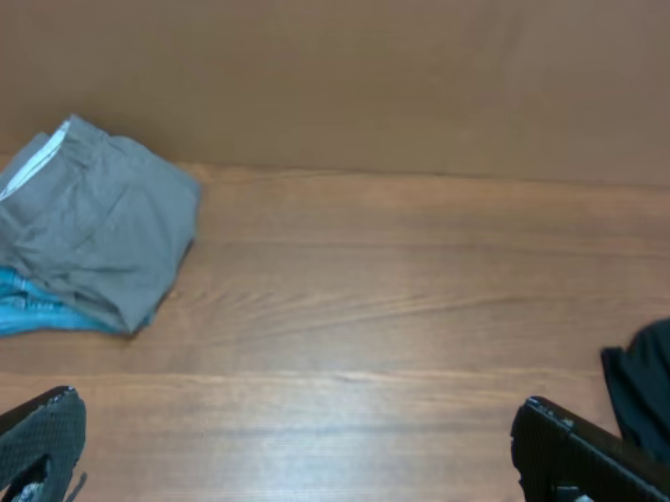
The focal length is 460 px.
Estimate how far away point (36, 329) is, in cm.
59.6
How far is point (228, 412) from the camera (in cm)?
57.1
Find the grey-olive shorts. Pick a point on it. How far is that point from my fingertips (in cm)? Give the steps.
Where the fingertips would meet: at (297, 412), depth ≈ 9.5 cm
Grey-olive shorts: at (84, 222), depth ≈ 60.0 cm
Ahead = object depth - fingertip depth = 60.0 - 9.5 = 50.5 cm
Right of the fingertips ≈ -28.8 cm
Down from the fingertips ≈ -7.3 cm
Straight-line distance = √(ahead² + right² + down²) = √(50.5² + (-28.8)² + (-7.3)²) = 58.6 cm
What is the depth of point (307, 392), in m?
0.599
